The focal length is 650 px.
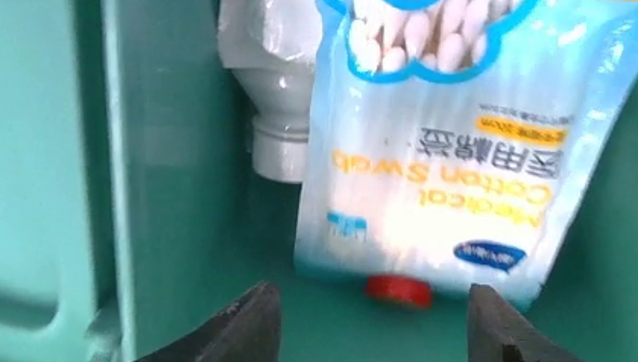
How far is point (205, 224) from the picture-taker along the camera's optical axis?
22.2 cm

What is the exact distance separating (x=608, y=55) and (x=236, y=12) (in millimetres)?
109

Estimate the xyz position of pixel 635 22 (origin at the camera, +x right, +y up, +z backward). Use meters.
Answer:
(0.081, 0.040, -0.159)

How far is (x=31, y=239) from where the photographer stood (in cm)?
21.0

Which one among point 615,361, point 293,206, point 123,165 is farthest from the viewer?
point 293,206

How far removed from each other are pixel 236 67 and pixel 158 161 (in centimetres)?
5.2

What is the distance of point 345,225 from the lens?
0.221 m

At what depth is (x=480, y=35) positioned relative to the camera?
16.5 centimetres

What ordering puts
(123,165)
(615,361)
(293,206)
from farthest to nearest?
(293,206) > (615,361) > (123,165)

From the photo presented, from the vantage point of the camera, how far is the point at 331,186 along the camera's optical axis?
20.9cm

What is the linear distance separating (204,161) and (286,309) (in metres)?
0.060

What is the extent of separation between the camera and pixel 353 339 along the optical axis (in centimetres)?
22.5

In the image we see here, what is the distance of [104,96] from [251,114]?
0.327 feet

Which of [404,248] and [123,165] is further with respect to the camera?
[404,248]

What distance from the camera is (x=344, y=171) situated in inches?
8.01

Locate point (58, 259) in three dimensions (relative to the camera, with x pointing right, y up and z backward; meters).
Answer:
(-0.074, -0.023, -0.196)

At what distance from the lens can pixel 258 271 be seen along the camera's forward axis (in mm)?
250

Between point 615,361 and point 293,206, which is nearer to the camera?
point 615,361

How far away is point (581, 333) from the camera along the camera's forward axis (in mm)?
221

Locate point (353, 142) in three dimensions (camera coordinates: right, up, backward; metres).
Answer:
(0.011, 0.011, -0.194)

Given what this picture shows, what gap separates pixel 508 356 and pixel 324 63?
11.1 centimetres

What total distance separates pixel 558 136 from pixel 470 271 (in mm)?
66
